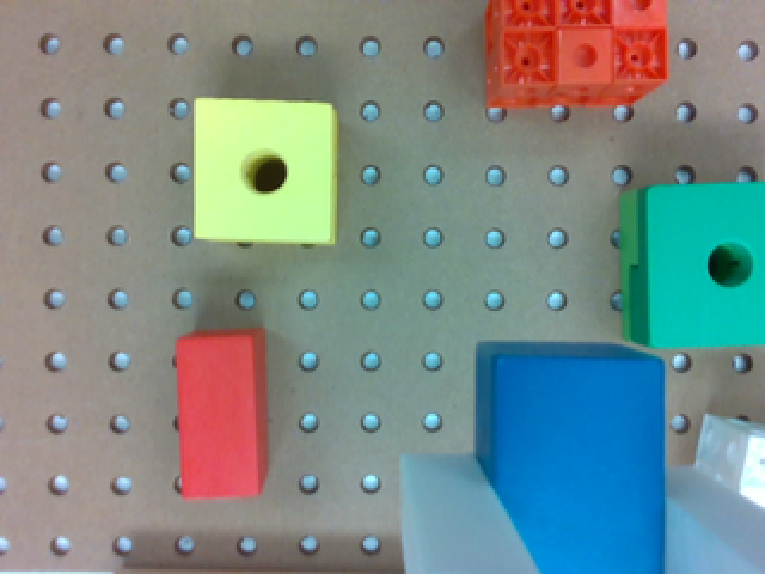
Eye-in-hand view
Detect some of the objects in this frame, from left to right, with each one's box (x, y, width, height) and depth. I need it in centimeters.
red rectangular block: [177, 330, 91, 170]; 26.7 cm
yellow block: [194, 98, 143, 146]; 29.2 cm
orange-red plastic cube block: [485, 0, 184, 108]; 26.1 cm
red rectangular block: [488, 29, 69, 79]; 26.0 cm
red rectangular block: [557, 26, 57, 65]; 26.0 cm
red rectangular block: [614, 29, 55, 62]; 26.4 cm
green block: [619, 182, 146, 165]; 26.9 cm
clear plastic block: [696, 414, 69, 93]; 27.7 cm

